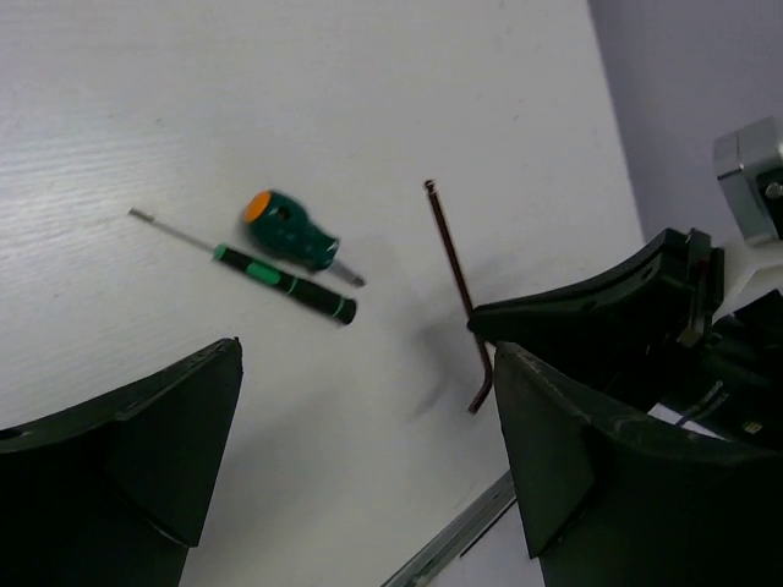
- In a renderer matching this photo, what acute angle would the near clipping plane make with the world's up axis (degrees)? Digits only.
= 53
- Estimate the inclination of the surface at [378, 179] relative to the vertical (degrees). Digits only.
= 90
